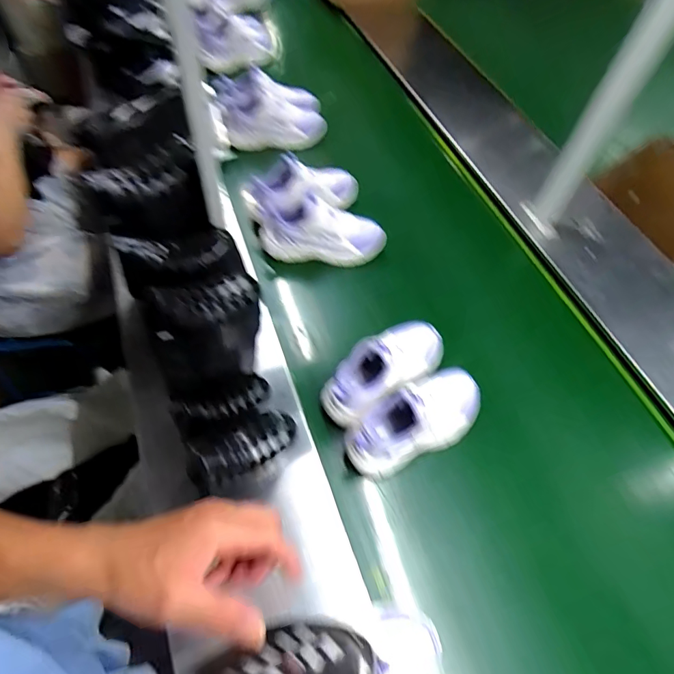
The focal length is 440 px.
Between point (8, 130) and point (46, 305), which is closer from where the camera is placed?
point (8, 130)

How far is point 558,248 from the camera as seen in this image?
93.6cm

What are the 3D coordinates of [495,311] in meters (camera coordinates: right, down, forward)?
(0.384, -0.064, 1.078)

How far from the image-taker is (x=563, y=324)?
103.6cm

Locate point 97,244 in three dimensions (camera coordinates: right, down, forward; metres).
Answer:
(-0.545, -0.213, 1.011)

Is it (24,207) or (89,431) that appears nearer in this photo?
(24,207)

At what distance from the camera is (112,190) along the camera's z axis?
0.545 metres

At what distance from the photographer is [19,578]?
0.293 meters

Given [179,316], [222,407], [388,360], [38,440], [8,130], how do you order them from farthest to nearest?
[38,440] > [8,130] > [388,360] > [222,407] > [179,316]

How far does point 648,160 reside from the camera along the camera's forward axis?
150.2 centimetres

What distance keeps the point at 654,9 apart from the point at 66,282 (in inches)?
45.38

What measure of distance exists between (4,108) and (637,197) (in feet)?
6.019

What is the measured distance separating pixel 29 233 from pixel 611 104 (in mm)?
1135

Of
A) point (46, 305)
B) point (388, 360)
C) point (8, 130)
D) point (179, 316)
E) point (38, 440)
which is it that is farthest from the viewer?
point (38, 440)

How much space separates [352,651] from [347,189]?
0.684 meters

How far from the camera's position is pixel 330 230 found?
86.3 centimetres

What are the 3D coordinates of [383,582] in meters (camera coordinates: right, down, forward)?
(0.059, 0.311, 0.565)

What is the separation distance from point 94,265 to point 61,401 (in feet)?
1.088

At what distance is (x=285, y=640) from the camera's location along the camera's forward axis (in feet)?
1.104

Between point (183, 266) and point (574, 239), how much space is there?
788mm

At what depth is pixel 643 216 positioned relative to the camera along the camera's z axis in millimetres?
1591

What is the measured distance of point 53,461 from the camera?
3.529 feet

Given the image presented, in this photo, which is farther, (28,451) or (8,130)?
(28,451)
